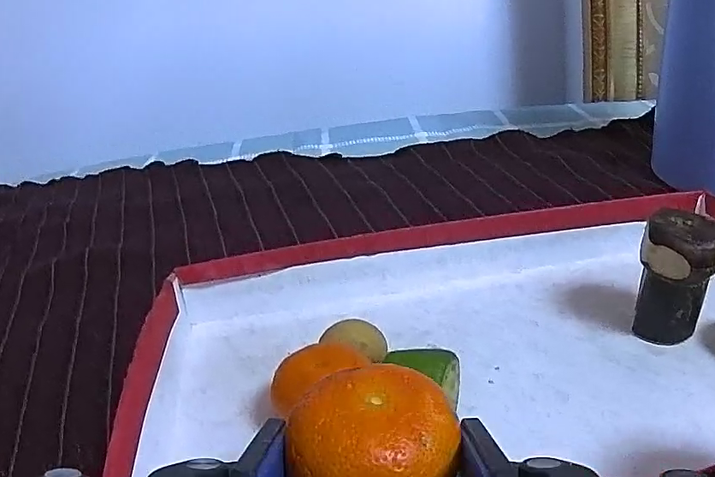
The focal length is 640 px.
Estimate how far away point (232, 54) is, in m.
0.83
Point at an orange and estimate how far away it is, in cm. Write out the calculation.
Location: (371, 442)
Opposite edges: (286, 448), (458, 448)
Apparent span = 458 - 286 = 172 px
True span ≈ 3.7 cm
Depth = focal length × true span / apparent span = 640 × 3.7 / 172 = 13.8 cm
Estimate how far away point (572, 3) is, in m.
0.74
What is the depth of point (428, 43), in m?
0.82
